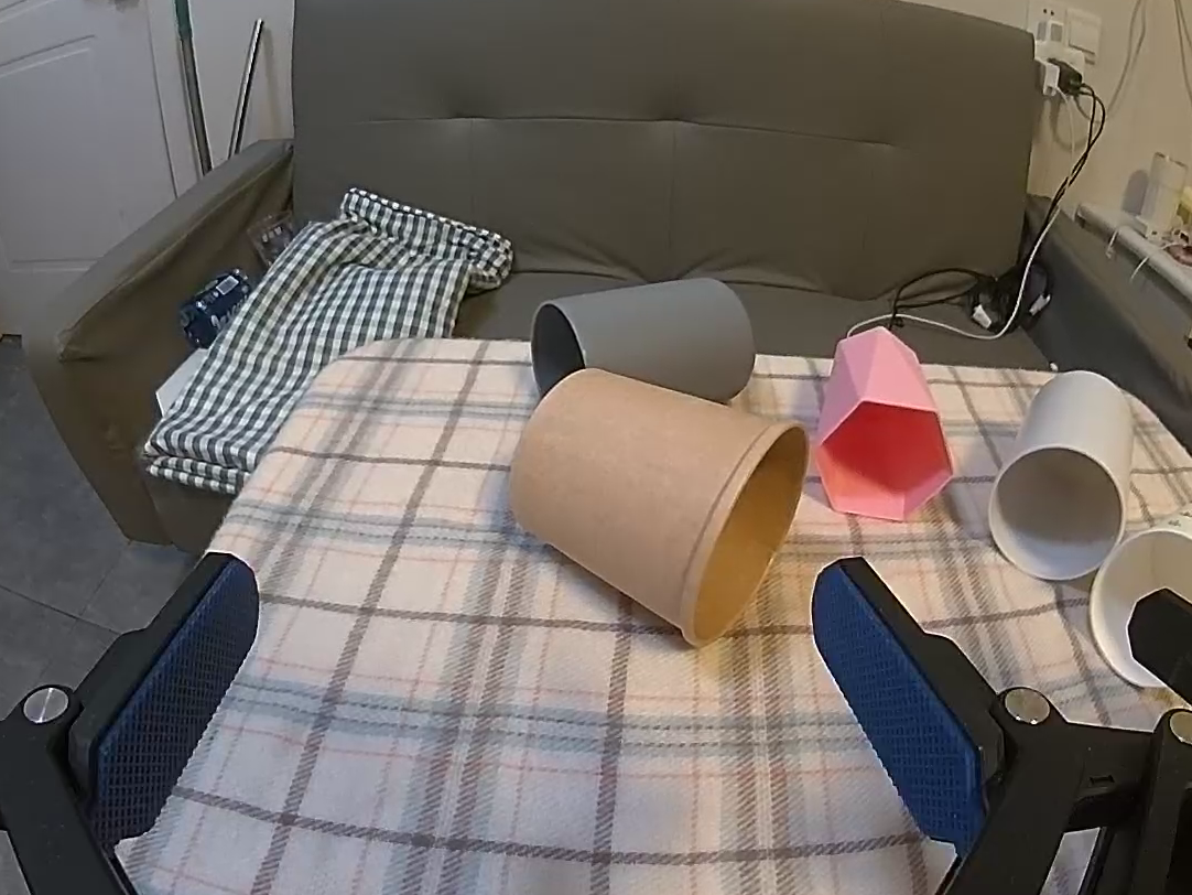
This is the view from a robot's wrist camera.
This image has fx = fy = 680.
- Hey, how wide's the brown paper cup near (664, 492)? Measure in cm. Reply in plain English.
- The breadth of the brown paper cup near (664, 492) is about 7 cm.
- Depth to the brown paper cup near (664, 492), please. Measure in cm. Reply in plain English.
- From where the picture was taken, the brown paper cup near (664, 492) is about 21 cm away.
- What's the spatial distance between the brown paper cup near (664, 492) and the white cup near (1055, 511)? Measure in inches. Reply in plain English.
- The straight-line distance between the brown paper cup near (664, 492) and the white cup near (1055, 511) is 9 in.
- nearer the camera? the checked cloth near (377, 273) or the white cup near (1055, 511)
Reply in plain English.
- From the camera's viewpoint, the closer of the checked cloth near (377, 273) and the white cup near (1055, 511) is the white cup.
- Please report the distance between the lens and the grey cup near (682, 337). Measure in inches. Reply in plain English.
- The z-distance from the camera to the grey cup near (682, 337) is 13 in.
